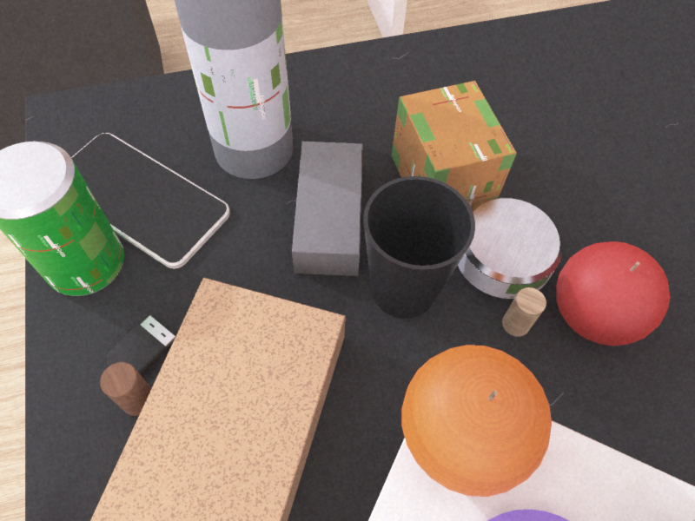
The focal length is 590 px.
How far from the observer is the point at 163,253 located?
19.88 inches

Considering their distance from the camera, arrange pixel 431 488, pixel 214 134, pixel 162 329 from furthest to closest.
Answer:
pixel 214 134, pixel 162 329, pixel 431 488

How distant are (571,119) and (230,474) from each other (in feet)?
1.534

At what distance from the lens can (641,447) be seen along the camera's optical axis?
0.441m

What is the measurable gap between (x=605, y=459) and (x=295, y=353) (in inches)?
8.37

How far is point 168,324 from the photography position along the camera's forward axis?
0.482 meters

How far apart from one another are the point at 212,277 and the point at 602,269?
309mm

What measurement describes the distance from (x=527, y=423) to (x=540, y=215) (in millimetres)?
240

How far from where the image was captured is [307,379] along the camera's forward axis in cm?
41.7

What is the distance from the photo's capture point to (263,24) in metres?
0.422

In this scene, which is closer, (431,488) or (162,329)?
(431,488)

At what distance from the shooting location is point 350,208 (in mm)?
496

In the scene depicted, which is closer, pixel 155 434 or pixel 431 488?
pixel 431 488

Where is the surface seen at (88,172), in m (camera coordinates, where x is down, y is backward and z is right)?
(-0.081, -0.546, -0.238)

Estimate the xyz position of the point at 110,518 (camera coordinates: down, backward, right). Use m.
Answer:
(0.161, -0.370, -0.147)

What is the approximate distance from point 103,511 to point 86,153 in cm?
33.0

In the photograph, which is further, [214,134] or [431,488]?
[214,134]

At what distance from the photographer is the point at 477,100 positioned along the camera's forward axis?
1.659 ft

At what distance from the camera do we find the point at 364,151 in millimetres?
576

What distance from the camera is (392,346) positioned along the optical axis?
0.477 meters

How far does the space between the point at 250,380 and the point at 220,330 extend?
4.5 cm

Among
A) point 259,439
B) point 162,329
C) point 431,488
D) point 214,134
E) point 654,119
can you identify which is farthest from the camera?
point 654,119

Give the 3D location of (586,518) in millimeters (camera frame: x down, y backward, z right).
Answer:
(152, -350, 141)
